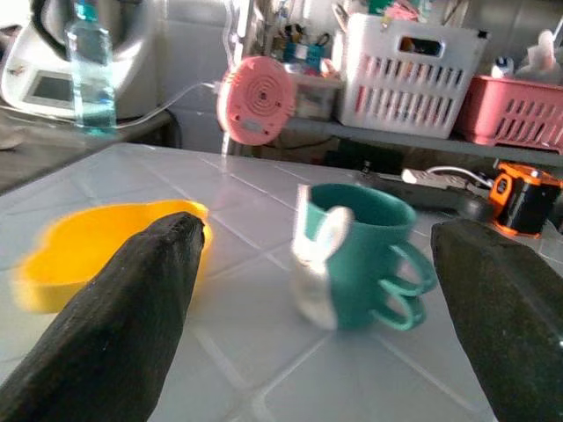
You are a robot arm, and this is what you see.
which one closer to camera, point (31, 271) or point (494, 233)? -> point (494, 233)
Compare point (360, 274) with point (513, 174): which one is closer to the camera? -> point (360, 274)
As seen in the photo, which lies farther from the camera: point (203, 207) or point (259, 384)? -> point (203, 207)
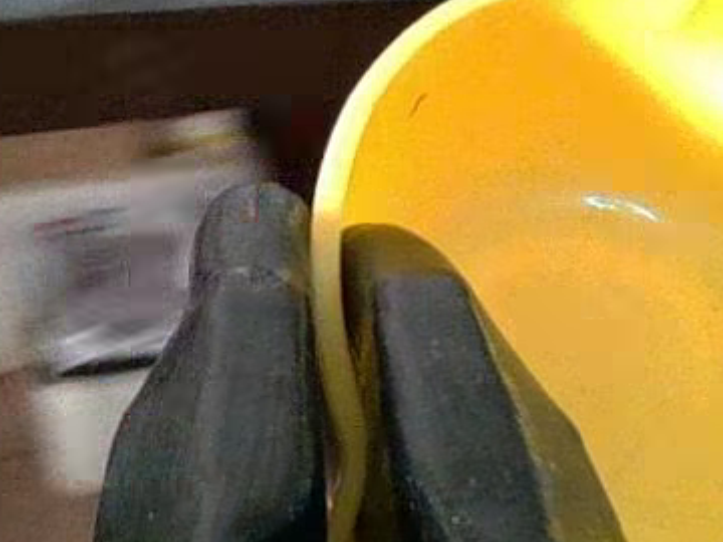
which one closer to camera, point (1, 312) or point (693, 500)? -> point (693, 500)
Compare point (619, 145) with point (217, 388): which one is closer to the camera? -> point (217, 388)
As seen in the photo, which lies farther from the camera: point (239, 378) or point (595, 284)? -> point (595, 284)
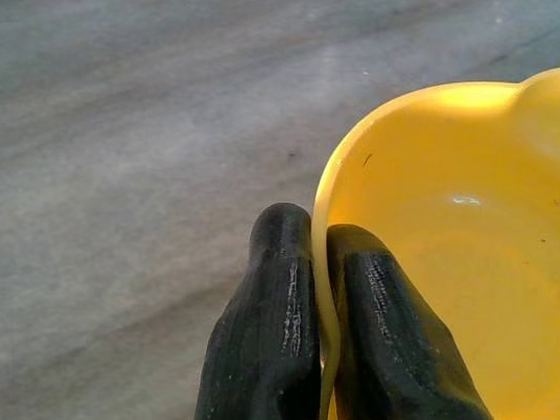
which one closer to camera, point (530, 98) or point (503, 229)? -> point (530, 98)
Compare point (293, 209) with point (530, 264): which one is closer to the camera? -> point (293, 209)
As seen in the photo, which lies farther from the camera: point (419, 324) or point (486, 273)? -> point (486, 273)
